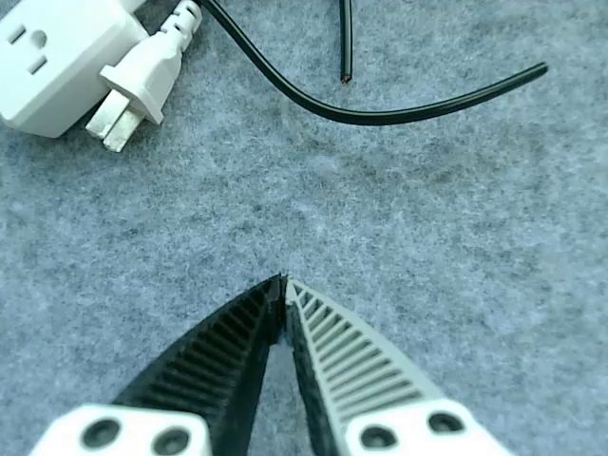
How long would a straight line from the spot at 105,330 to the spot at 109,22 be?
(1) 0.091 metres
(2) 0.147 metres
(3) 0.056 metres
1
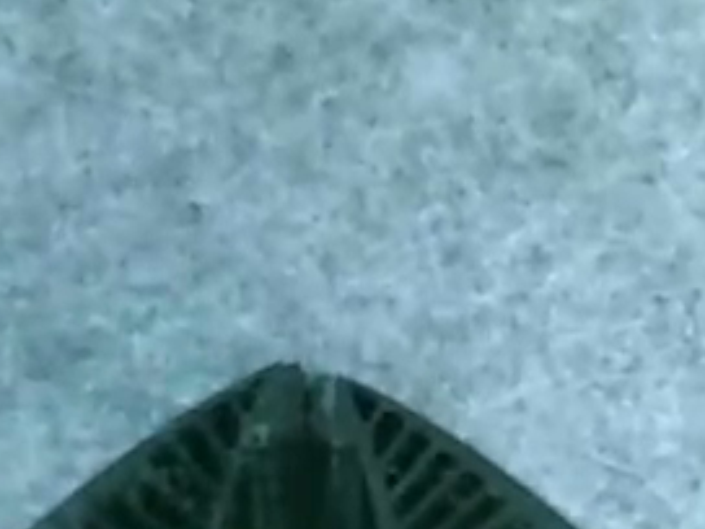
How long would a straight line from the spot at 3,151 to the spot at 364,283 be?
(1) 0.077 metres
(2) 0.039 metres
2
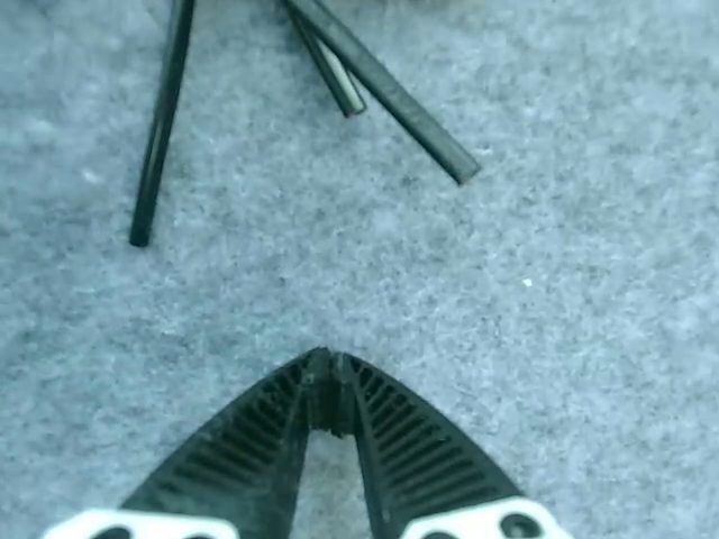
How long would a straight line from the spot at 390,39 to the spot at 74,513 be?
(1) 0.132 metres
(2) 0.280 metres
1
